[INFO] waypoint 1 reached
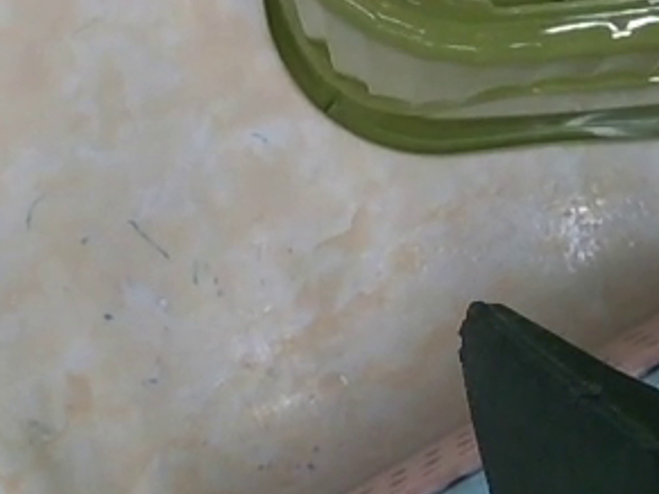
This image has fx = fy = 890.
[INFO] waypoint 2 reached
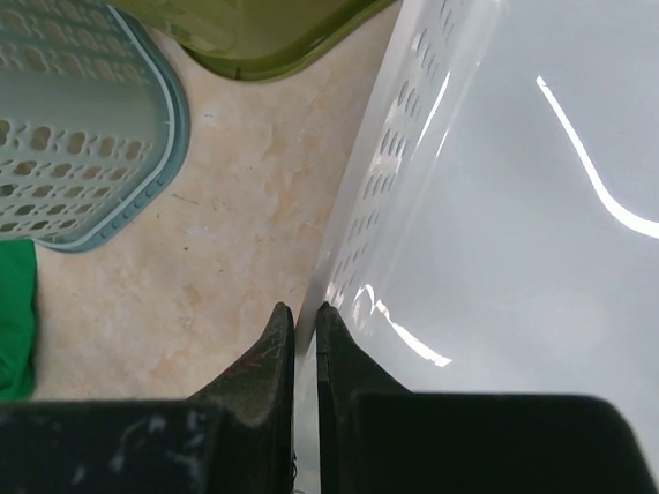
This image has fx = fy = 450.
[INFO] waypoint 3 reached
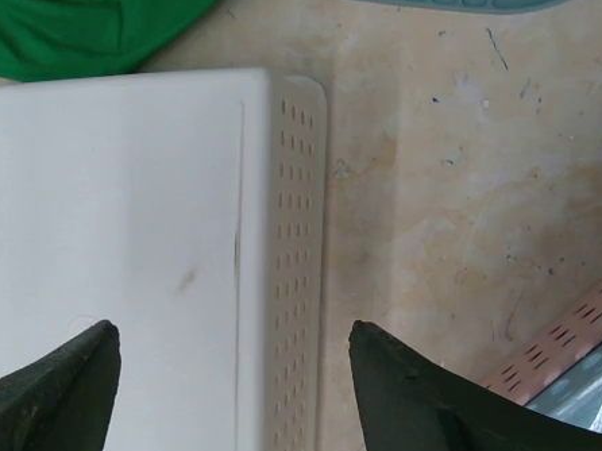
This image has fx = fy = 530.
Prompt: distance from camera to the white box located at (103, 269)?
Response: Looks like 10.0 inches.

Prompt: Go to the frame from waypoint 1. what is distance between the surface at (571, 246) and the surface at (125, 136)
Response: About 7.7 inches apart.

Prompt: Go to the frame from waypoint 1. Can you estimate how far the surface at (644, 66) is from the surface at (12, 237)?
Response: My estimate is 10.8 inches.

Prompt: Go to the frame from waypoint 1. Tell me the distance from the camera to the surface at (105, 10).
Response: That's 15.2 inches.

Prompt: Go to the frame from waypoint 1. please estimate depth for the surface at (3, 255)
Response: 15.4 inches.

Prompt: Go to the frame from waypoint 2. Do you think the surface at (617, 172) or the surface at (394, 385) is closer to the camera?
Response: The surface at (394, 385) is in front.

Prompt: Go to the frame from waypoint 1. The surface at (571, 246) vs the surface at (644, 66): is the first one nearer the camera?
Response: No

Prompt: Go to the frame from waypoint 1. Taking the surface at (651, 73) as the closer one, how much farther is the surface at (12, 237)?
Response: Just about 5.2 inches.

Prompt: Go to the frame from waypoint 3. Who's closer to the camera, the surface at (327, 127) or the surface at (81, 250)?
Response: The surface at (81, 250) sits closer.

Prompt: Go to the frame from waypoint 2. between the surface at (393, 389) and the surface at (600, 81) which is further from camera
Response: The surface at (600, 81) is the farther one.

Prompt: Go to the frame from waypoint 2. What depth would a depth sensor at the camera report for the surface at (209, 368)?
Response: Around 14.6 inches.

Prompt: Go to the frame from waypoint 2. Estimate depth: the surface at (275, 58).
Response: That's 11.5 inches.

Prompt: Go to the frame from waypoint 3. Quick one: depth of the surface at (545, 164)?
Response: Roughly 11.3 inches from the viewpoint.

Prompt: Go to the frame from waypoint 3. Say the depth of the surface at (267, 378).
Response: I'd estimate 9.6 inches.

